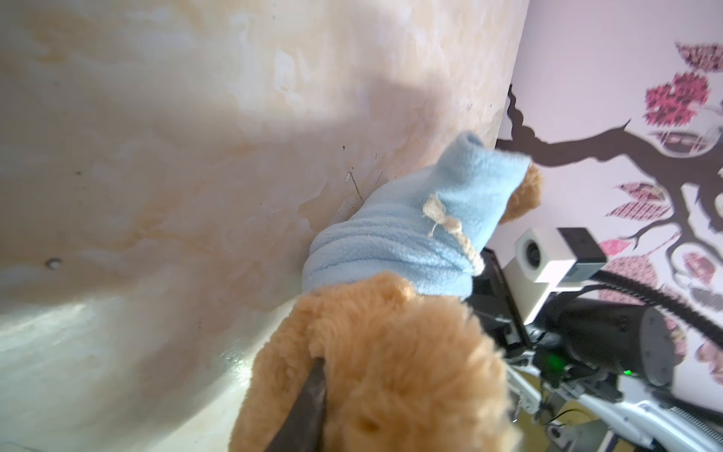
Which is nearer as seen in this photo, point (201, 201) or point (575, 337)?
point (201, 201)

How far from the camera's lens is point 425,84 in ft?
0.794

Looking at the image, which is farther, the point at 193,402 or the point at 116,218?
the point at 193,402

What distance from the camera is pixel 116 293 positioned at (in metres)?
0.095

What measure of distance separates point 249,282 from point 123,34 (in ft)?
0.355

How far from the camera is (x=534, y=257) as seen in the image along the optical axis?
0.198 m

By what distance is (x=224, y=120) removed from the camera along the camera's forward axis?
0.355 ft

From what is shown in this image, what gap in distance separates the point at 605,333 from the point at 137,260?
0.326 m

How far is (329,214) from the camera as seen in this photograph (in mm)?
180

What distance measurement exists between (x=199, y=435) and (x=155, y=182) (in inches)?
5.35

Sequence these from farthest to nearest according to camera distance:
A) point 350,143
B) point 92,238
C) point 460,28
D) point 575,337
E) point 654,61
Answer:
point 654,61
point 460,28
point 575,337
point 350,143
point 92,238

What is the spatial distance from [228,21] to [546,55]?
686 millimetres

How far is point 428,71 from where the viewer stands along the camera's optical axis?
242 millimetres

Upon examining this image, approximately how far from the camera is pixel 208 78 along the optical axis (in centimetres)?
9.9

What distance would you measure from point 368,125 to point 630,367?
276 mm

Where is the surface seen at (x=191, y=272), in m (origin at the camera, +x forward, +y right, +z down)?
(0.114, -0.079, 0.024)

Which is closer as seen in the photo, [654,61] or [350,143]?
[350,143]

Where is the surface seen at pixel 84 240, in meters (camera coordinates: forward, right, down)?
(0.084, -0.094, 0.008)

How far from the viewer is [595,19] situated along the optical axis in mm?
493

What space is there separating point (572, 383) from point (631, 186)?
46.9cm

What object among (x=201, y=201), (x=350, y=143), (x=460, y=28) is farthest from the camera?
(x=460, y=28)

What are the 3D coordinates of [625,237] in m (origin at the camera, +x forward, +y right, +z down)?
(0.546, 0.565, 0.046)

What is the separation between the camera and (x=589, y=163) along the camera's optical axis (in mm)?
553
